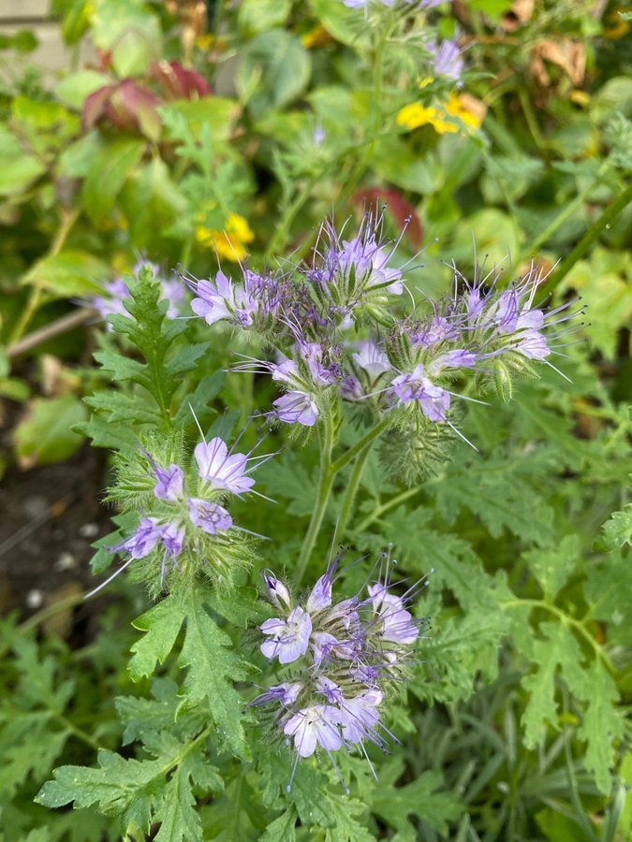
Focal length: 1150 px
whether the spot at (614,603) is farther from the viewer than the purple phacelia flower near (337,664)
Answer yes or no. Yes.
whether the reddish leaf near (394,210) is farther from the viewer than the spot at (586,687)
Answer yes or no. Yes.
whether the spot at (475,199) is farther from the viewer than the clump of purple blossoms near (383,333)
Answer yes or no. Yes.
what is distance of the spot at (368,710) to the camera Approximately 26.0 cm.
